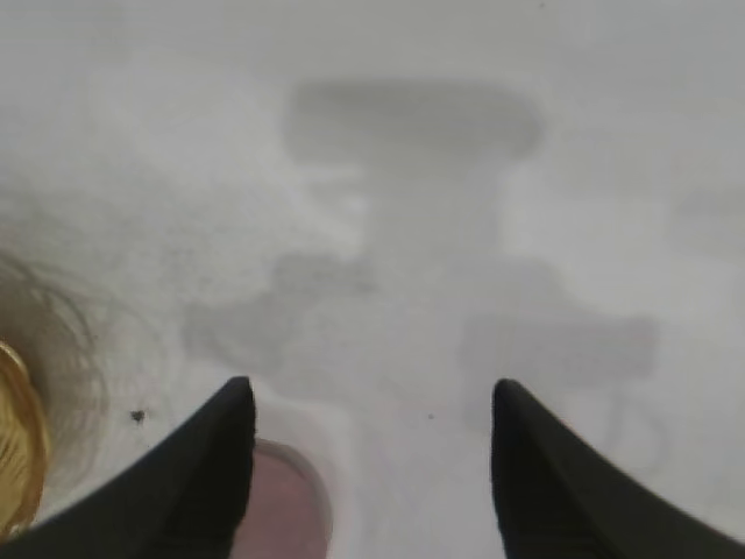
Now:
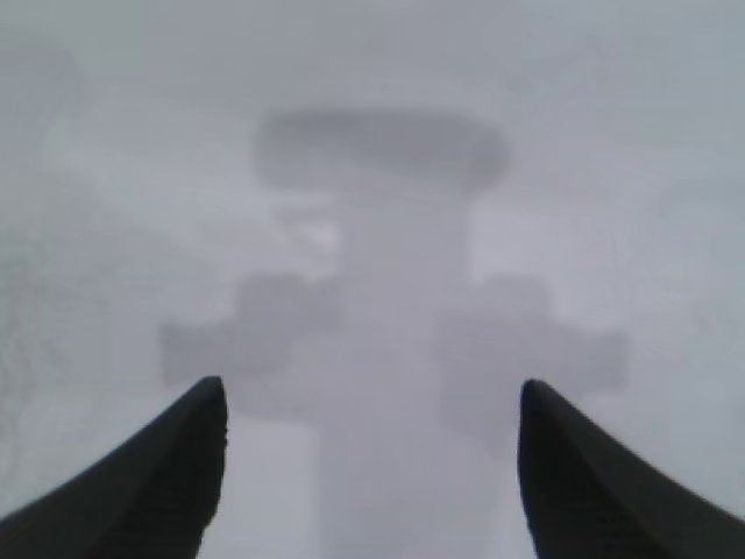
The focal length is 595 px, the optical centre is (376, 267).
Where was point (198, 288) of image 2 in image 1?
[341, 280]
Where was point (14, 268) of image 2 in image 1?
[163, 246]
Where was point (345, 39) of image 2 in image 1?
[516, 35]
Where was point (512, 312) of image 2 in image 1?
[663, 332]
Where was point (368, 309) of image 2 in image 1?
[511, 316]
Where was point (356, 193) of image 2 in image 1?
[511, 197]
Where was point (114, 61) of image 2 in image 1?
[277, 45]
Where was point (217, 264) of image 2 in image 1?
[362, 259]
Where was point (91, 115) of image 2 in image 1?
[250, 99]
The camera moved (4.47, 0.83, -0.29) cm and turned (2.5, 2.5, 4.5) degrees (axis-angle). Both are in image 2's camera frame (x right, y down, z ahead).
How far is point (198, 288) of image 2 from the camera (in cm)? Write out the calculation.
Same point in image 1: (341, 280)
Lens distortion: small
With the camera's turn undone = (341, 280) rotated by (-2.5, -2.5, -4.5) degrees = (317, 310)
Disparity in x = 317 − 198 = 119 px
Pixels from centre = 317 − 376 = -59 px
Depth = (focal length × move right − pixels from centre × move ahead) / disparity = (595 × 4.47 − (-59) × (-0.29)) / 119 = (2659.65 − 17.11) / 119 = 2642.54 / 119 = 22.2 cm
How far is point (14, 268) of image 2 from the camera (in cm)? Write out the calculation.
Same point in image 1: (163, 246)
Lens distortion: small
With the camera's turn undone = (163, 246) rotated by (-2.5, -2.5, -4.5) degrees = (133, 290)
Disparity in x = 133 − 14 = 119 px
Pixels from centre = 133 − 376 = -243 px
Depth = (focal length × move right − pixels from centre × move ahead) / disparity = (595 × 4.47 − (-243) × (-0.29)) / 119 = (2659.65 − 70.47) / 119 = 2589.18 / 119 = 21.8 cm
